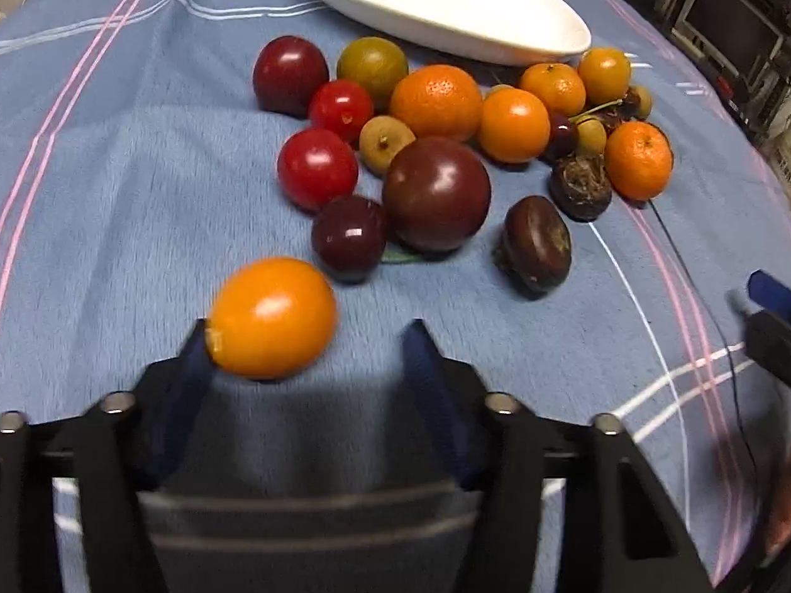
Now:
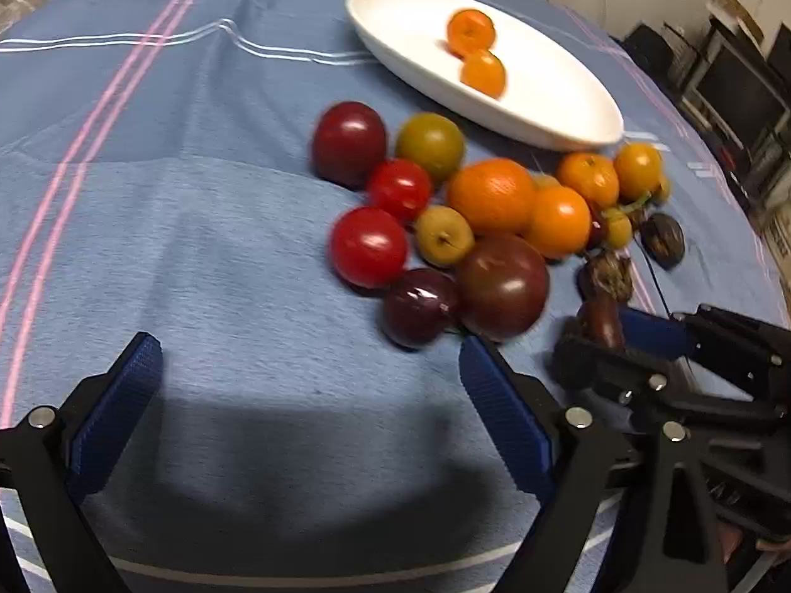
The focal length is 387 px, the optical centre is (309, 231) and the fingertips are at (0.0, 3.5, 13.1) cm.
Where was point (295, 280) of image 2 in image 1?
[239, 203]
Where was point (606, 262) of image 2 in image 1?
[576, 164]
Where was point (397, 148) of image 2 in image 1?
[337, 71]
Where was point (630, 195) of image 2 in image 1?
[599, 101]
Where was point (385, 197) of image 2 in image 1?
[324, 116]
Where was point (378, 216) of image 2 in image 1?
[319, 135]
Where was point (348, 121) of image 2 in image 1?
[284, 53]
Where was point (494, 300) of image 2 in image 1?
[425, 213]
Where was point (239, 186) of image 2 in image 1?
[188, 128]
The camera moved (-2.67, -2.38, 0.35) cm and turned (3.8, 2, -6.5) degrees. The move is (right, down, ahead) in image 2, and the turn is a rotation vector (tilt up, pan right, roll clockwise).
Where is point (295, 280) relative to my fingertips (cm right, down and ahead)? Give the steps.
In image 1: (239, 203)
Lens distortion: small
With the camera's turn undone = (239, 203) rotated by (-3.8, -2, 6.5) degrees = (227, 220)
Shift in x = 227 - 295 = -68 px
Pixels from centre = 227 - 309 = -82 px
Depth = (focal length · move right - pixels from centre · move ahead) / shift = (387 · (-2.67) - (-82) · 0.35) / (-68) = (-1033.29 - (-28.7)) / (-68) = -1004.59 / (-68) = 14.8 cm
Right of the camera = (x - centre x) · depth / focal length = (295 - 309) · 14.8 / 387 = -0.5 cm
Down from the camera = (y - centre y) · depth / focal length = (280 - 231) · 14.8 / 387 = 1.9 cm
From the fingertips = (right, down, depth) - fingertips = (-0.5, 1.9, 14.8) - (0.0, 3.5, 13.1) = (-0.5, -1.6, 1.7) cm
Between the fingers? no
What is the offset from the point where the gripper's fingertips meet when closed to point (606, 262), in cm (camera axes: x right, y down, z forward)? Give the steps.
In image 1: (576, 164)
Lens distortion: too large to triangulate
Estimated depth ≈ 15.6 cm
Right of the camera ≈ 15.3 cm
Down from the camera ≈ 1.6 cm
From the fingertips = (right, down, depth) - fingertips = (15.3, 1.6, 15.6) - (0.0, 3.5, 13.1) = (15.3, -1.9, 2.5) cm
Between the fingers? no
